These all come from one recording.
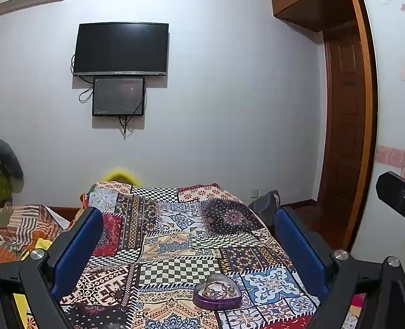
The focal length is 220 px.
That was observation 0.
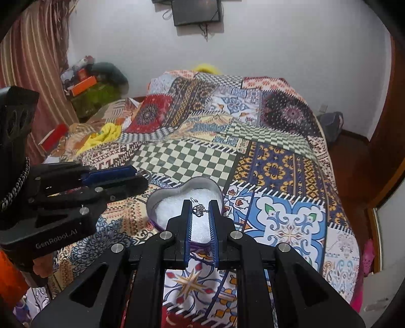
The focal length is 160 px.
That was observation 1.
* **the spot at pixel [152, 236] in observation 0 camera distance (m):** 0.8
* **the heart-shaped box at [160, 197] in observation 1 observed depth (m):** 0.2
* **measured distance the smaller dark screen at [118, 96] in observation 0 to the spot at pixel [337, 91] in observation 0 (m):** 2.1
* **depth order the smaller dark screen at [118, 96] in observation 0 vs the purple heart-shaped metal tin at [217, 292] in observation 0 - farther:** smaller dark screen
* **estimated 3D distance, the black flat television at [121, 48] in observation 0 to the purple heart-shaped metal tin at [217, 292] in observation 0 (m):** 1.6
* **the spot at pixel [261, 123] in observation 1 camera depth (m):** 0.5
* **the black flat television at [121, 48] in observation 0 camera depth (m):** 1.4
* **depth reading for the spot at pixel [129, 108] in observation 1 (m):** 1.0
